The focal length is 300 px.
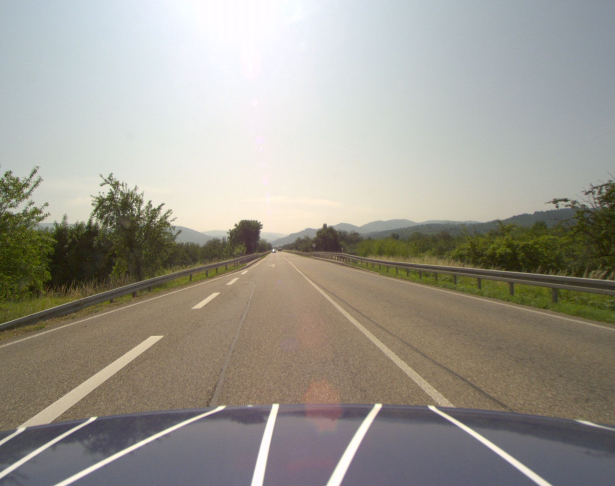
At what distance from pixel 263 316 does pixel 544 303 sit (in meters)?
7.52

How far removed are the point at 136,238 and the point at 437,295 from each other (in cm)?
1607

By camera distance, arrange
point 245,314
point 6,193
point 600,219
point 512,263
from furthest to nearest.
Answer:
point 512,263
point 600,219
point 6,193
point 245,314

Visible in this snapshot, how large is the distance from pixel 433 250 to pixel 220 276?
226ft

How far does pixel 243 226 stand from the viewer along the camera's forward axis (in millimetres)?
73048

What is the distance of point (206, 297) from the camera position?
10799 mm

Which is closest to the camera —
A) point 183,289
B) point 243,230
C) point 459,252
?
point 183,289

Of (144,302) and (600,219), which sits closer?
(144,302)

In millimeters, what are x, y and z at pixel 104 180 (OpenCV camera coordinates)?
(-11528, -3495, 16078)

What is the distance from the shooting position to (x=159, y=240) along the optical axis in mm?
17380

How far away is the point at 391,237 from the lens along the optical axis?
269 feet

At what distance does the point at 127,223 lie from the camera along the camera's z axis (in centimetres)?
1646

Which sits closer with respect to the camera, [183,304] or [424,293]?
[183,304]

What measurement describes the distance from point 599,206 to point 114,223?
2368cm

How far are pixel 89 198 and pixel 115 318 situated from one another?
11385 mm

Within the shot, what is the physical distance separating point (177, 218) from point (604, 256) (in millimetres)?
48533

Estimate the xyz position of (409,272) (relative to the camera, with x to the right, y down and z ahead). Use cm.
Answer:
(597, 179, 1900)

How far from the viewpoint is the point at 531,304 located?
27.7ft

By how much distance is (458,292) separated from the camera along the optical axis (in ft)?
36.3

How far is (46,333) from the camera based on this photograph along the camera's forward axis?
6408mm

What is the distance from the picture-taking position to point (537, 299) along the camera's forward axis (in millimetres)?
10394

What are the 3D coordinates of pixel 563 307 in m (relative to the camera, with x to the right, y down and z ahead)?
(6.71, 1.72, 8.81)

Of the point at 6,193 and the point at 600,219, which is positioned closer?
the point at 6,193
